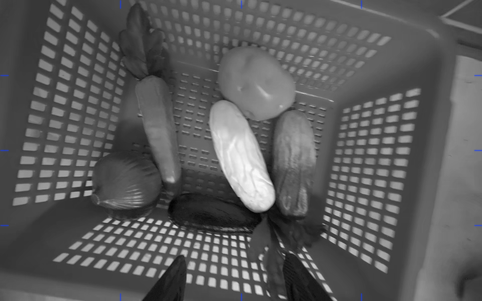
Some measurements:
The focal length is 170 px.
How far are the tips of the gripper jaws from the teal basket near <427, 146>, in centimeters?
18.5

